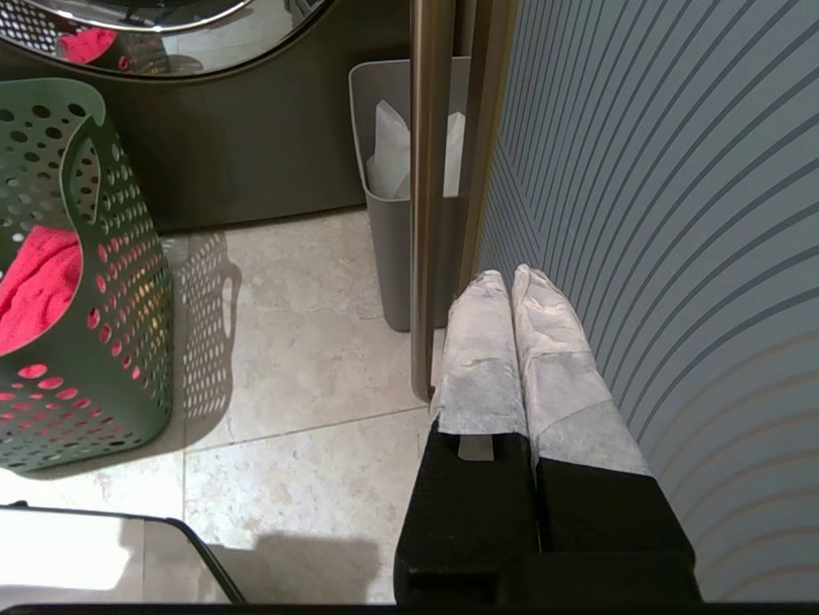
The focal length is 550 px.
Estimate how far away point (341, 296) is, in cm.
87.4
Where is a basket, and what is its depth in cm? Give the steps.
Location: (121, 281)
Opposite edges: (44, 79), (44, 470)
Apparent size = 470 − 79 = 391 px
Physical size ≈ 47.3 cm
Depth = focal length × physical size ÷ apparent size = 550 × 47.3 ÷ 391 = 66.5 cm
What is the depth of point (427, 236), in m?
0.450
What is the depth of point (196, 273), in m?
0.877
